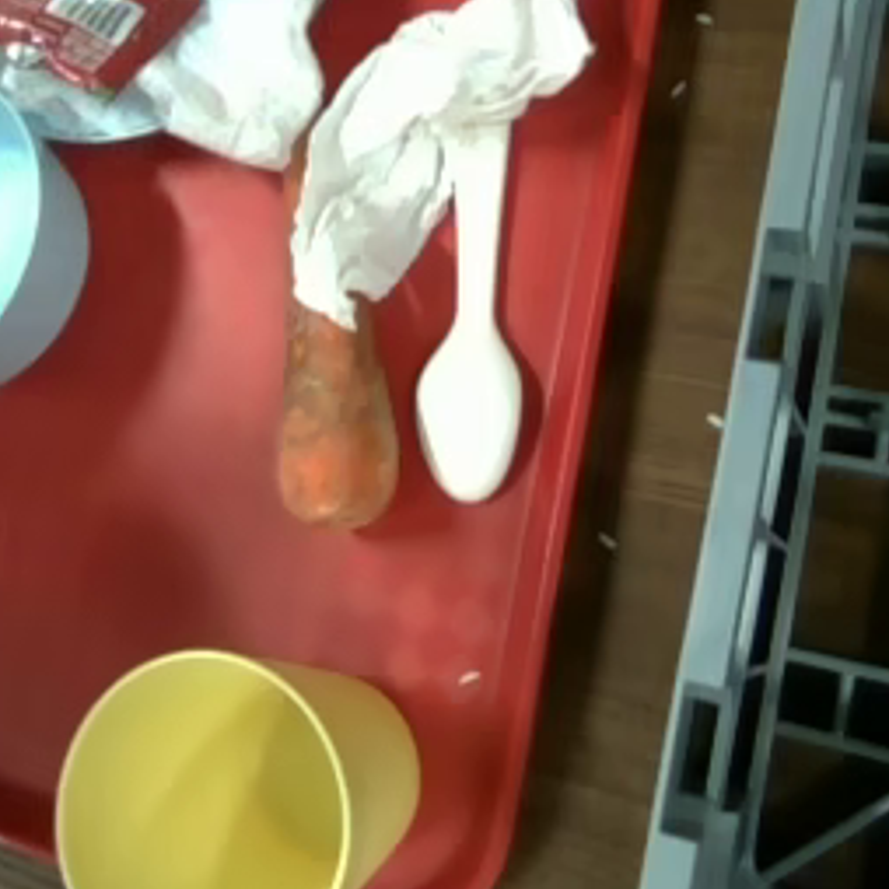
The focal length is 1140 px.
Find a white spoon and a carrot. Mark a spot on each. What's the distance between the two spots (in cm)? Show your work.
White spoon: pixel (470, 379), depth ≈ 35.0 cm
Carrot: pixel (337, 425), depth ≈ 33.1 cm
Offset across the image ≈ 4.1 cm
Depth offset = 35.0 - 33.1 = 1.9 cm
Straight-line distance = sqrt(offset across the image^2 + depth offset^2) = sqrt(4.1^2 + 1.9^2) = 4.5 cm
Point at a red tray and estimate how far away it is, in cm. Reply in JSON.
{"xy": [36, 530], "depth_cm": 39.5}
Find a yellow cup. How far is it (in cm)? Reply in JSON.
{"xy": [236, 792], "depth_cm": 31.3}
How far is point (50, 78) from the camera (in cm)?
40.6
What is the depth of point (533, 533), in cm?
33.5
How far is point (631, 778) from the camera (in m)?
0.315
